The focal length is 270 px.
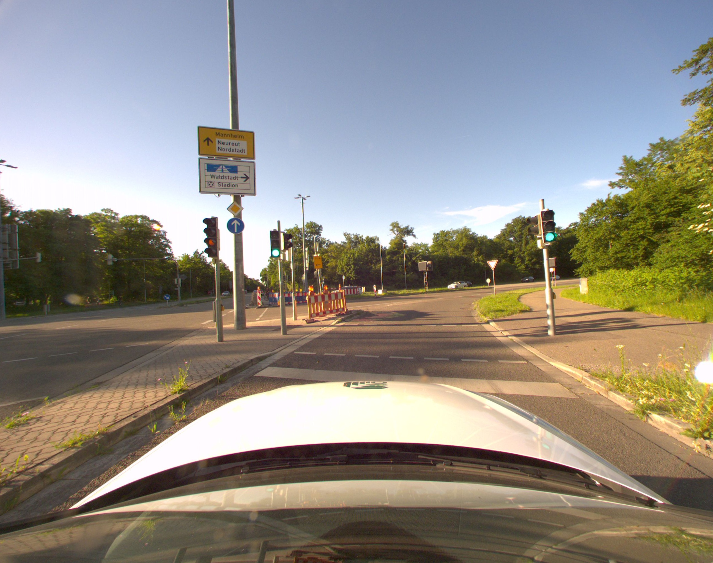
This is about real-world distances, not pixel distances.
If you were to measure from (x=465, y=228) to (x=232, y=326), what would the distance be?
7675 centimetres

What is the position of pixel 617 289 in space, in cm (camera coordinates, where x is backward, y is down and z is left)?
(-1257, 45, -1205)

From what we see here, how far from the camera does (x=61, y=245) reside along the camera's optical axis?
135ft

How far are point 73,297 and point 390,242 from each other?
63.5 metres

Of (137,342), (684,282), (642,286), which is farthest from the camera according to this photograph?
(642,286)

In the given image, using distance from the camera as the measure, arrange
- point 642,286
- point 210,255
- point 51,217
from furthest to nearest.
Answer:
point 51,217, point 642,286, point 210,255

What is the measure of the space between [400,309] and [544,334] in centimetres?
794

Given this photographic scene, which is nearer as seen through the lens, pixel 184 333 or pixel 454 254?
pixel 184 333

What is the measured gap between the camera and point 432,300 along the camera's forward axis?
2018cm

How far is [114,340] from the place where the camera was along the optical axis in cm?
852

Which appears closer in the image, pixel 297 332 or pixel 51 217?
pixel 297 332

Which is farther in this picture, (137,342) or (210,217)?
(137,342)

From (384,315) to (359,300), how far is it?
12288mm

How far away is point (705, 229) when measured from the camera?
9.73 metres

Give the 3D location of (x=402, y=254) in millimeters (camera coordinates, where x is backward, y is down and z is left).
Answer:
(-67030, -6252, -10271)

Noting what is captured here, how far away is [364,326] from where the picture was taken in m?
9.21

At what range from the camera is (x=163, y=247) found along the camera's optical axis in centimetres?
6045

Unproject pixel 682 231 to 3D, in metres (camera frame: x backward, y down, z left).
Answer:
(-11.74, -2.13, -14.15)

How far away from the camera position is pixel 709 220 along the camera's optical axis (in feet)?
31.8

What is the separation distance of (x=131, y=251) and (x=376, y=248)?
176 ft

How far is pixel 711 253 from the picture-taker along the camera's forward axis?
39.5ft

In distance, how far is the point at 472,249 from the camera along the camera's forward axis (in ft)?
246

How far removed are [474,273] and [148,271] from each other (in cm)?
8063
